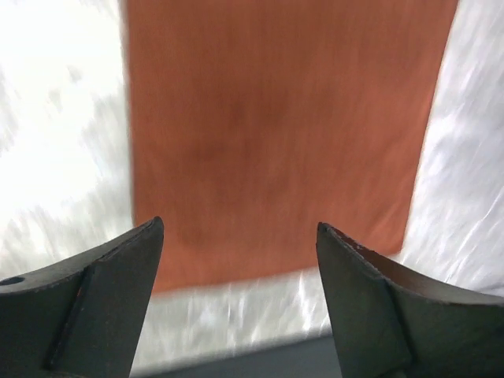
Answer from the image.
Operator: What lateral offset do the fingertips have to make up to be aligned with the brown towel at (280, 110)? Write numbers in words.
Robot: Right by twenty-nine millimetres.
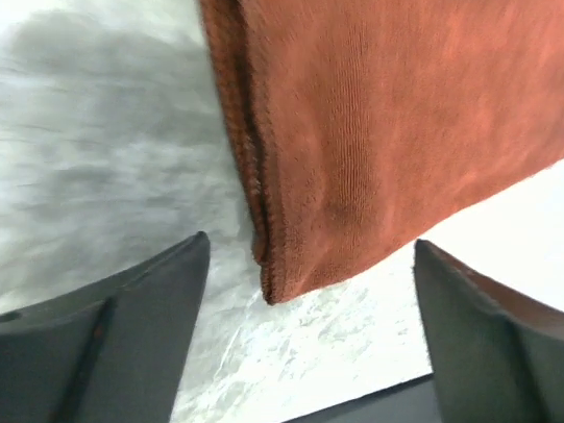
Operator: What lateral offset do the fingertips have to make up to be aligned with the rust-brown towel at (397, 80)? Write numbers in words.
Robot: Right by thirty-eight millimetres.
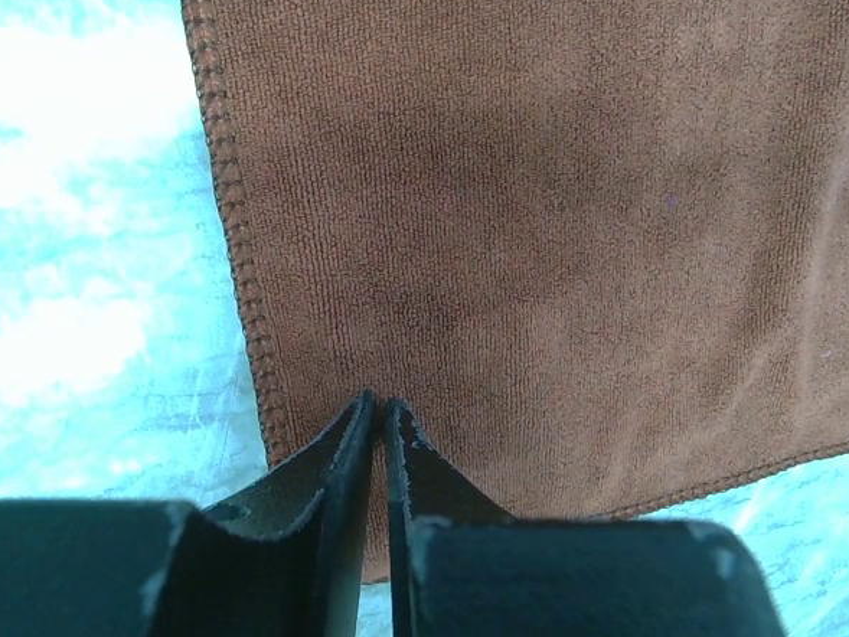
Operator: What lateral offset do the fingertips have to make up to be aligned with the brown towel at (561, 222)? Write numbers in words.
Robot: Right by forty-eight millimetres.
